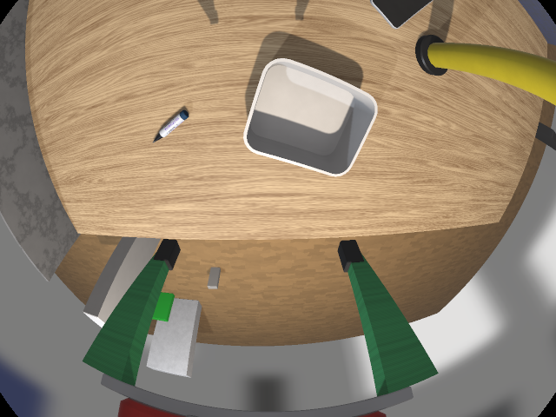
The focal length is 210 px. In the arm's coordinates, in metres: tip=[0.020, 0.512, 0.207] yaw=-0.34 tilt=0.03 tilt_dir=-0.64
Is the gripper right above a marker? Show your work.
Marker: pixel (172, 125)
Spot straight below the gripper: (262, 128)
Gap right in the image ~ -0.166 m
Gap up in the image ~ 0.022 m
Image right, in the arm's axes = (cos(yaw), sin(yaw)) = (cos(-0.34), sin(-0.34)) = (0.943, -0.333)
Image up, in the arm's axes = (-sin(yaw), cos(yaw)) = (0.333, 0.943)
Move = gap right * image right + gap up * image up = -0.166 * (0.943, -0.333) + 0.022 * (0.333, 0.943) = (-0.149, 0.076) m
Goal = tip + move = (0.020, 0.512) + (-0.149, 0.076) = (-0.129, 0.588) m
Length of the move = sqrt((-0.149)**2 + 0.076**2) = 0.167 m
Lined up (within 0.02 m)? 0.167 >= 0.02, so no
